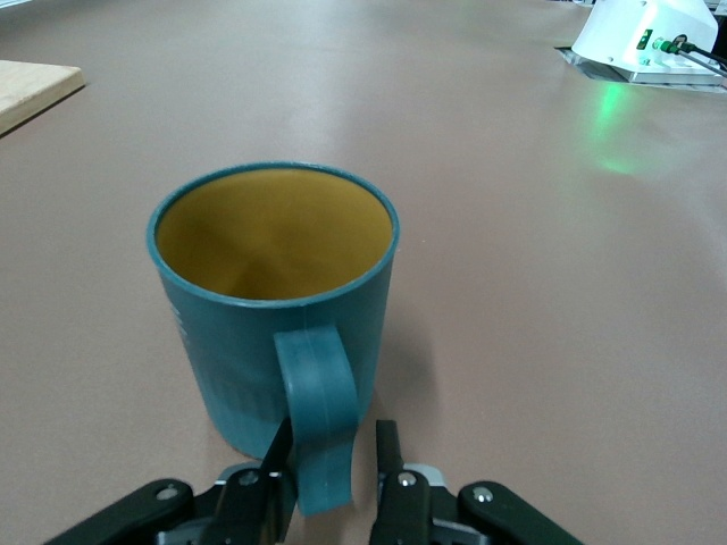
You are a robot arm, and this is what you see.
<question>If you measured from the camera, would the spot at x=105, y=407 or the spot at x=316, y=28 be closer? Use a full sentence.</question>
<answer>Out of the spot at x=105, y=407 and the spot at x=316, y=28, closest to the camera is the spot at x=105, y=407.</answer>
<question>Give me the depth of the spot at x=53, y=301. Roughly is fine. Use a full sentence.</question>
<answer>The estimated depth of the spot at x=53, y=301 from the camera is 234 mm.</answer>
<question>For this image, determine the depth of the spot at x=554, y=50. Roughly is fine. Use a full sentence.</question>
<answer>Looking through the camera, the spot at x=554, y=50 is about 760 mm away.</answer>
